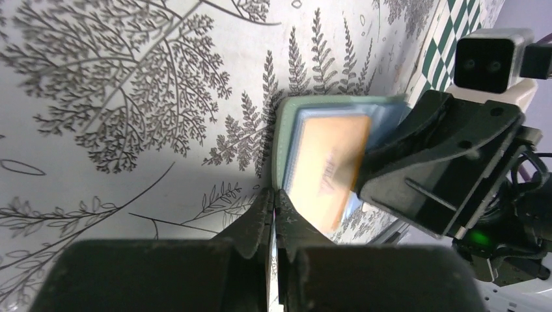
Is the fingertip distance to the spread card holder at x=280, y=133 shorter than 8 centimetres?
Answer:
yes
